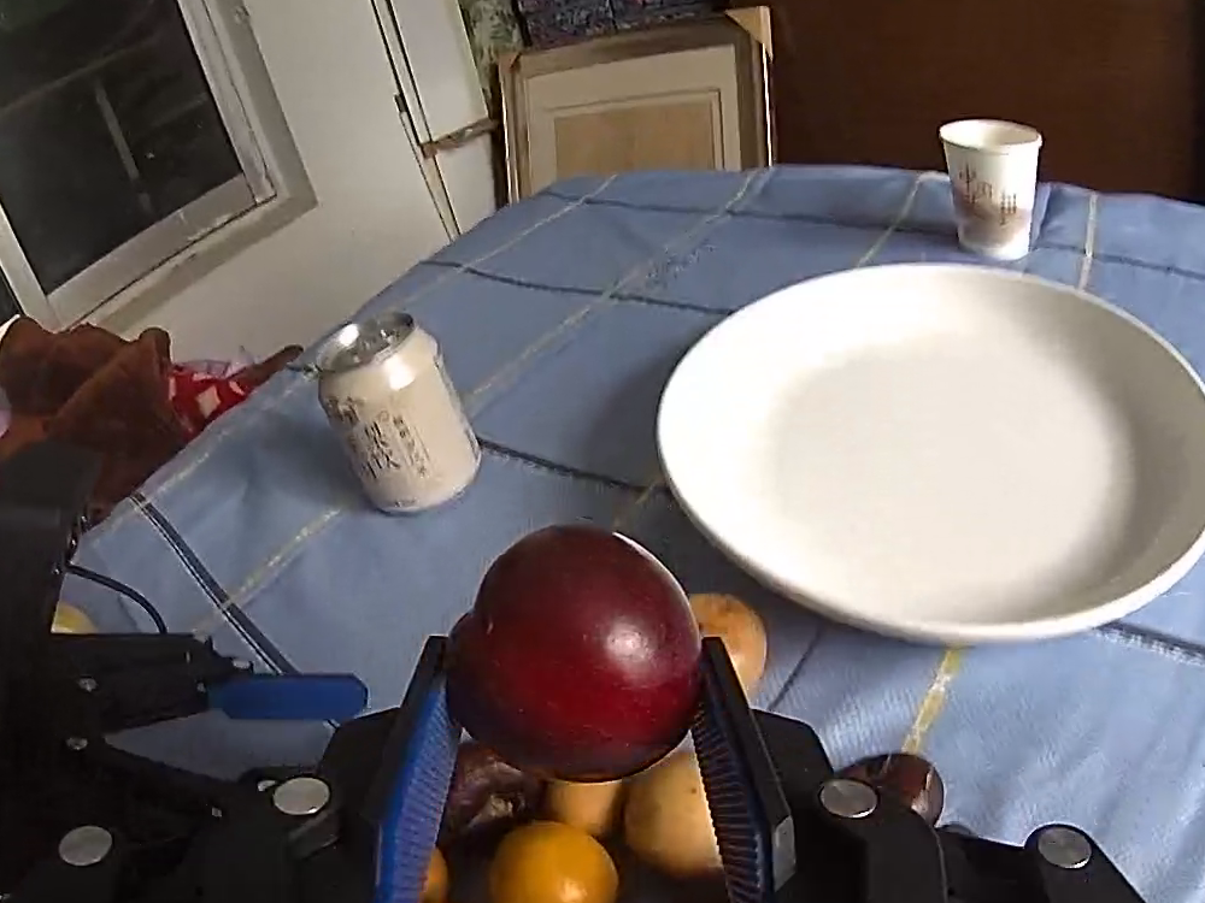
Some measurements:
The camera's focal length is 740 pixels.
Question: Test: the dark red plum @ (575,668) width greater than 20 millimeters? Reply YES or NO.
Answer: YES

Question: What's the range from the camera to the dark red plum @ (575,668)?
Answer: about 99 millimeters

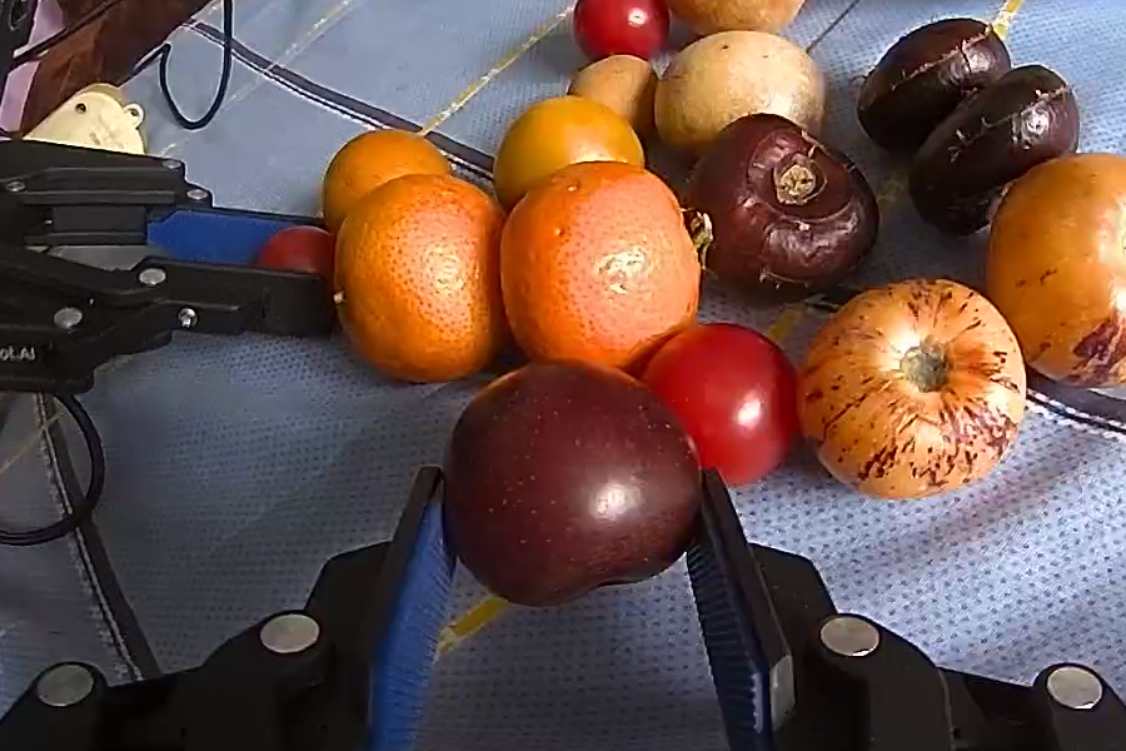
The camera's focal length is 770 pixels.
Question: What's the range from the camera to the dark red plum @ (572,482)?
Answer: about 101 millimeters

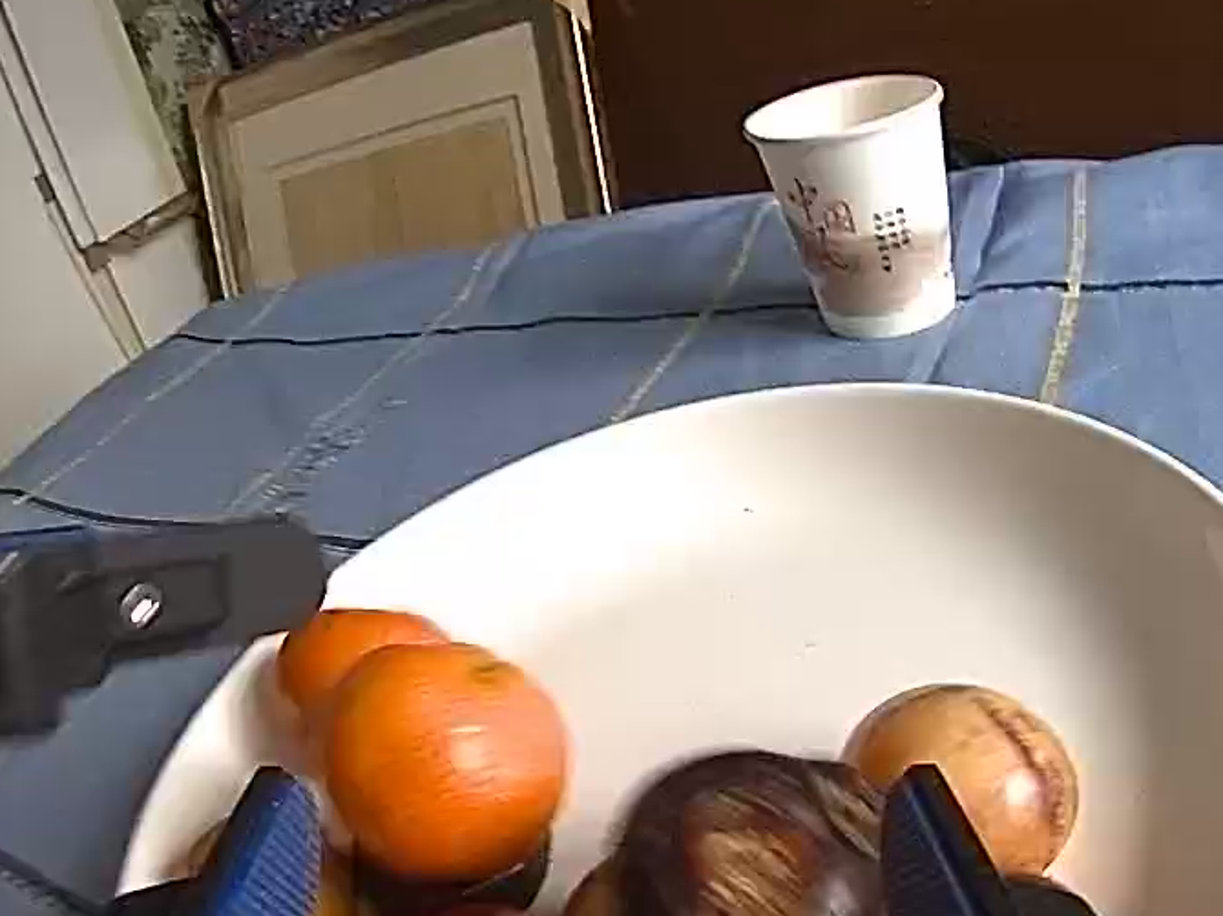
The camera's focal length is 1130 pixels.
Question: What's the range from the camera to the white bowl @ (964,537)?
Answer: about 277 millimeters

